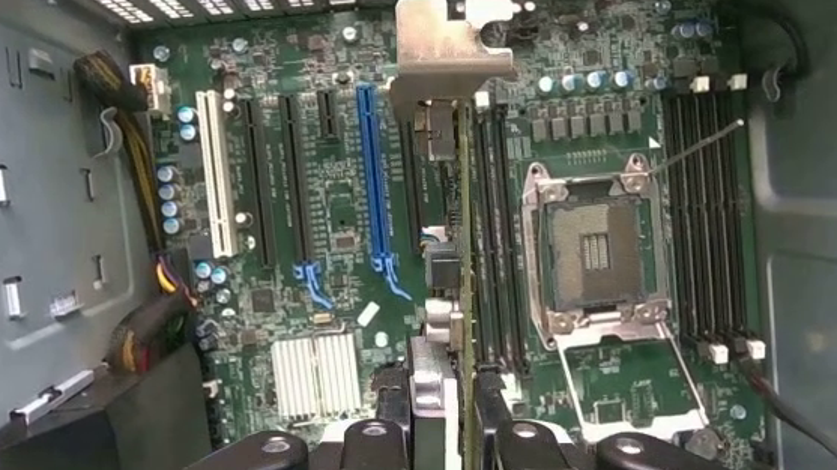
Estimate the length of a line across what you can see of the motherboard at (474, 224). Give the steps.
Real size ≈ 30.6 cm
Edge pixels: (186, 252), (747, 198)
Size in pixels = √((747 − 186)² + (252 − 198)²) = 564 px
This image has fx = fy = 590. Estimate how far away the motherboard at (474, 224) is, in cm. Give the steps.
Depth = focal length × real size / size in pixels = 590 × 30.6 / 564 = 32.0 cm
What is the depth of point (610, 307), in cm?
32.2
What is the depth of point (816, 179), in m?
0.28
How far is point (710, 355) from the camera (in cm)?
31.3
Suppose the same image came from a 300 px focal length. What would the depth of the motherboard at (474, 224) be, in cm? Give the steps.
Depth = focal length × real size / size in pixels = 300 × 30.6 / 564 = 16.3 cm
